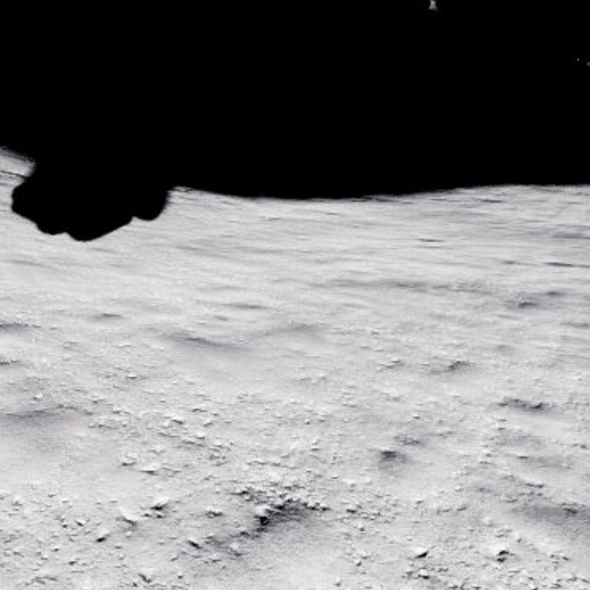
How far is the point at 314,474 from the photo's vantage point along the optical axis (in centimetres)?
434

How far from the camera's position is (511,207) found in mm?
22380

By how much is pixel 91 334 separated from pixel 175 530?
3365 millimetres

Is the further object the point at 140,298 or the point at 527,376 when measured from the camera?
the point at 140,298

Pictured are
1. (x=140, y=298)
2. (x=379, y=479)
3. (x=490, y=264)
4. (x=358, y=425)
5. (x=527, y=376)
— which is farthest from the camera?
(x=490, y=264)

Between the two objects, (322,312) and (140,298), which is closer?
(140,298)

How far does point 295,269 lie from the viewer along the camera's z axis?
11581 mm

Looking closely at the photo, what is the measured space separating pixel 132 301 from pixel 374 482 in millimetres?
4825

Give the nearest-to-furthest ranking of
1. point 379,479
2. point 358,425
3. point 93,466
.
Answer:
point 93,466 < point 379,479 < point 358,425

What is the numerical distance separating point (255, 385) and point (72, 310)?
9.97 ft

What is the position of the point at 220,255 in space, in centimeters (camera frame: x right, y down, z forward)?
(-183, -98, 1207)

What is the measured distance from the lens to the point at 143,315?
721 centimetres

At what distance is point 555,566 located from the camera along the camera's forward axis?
3878 millimetres

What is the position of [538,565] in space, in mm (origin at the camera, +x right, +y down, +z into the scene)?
(1566, 1751, 3859)

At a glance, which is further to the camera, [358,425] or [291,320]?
[291,320]

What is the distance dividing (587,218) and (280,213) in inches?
484

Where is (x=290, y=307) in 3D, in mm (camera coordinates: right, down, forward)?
(-121, 182, 8698)

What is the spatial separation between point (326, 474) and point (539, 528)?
1.55 metres

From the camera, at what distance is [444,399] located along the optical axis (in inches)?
244

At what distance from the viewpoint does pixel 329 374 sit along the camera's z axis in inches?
249

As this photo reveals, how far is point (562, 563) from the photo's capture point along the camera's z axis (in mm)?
3919

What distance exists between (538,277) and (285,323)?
7.67 metres

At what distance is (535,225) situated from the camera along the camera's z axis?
1955 cm
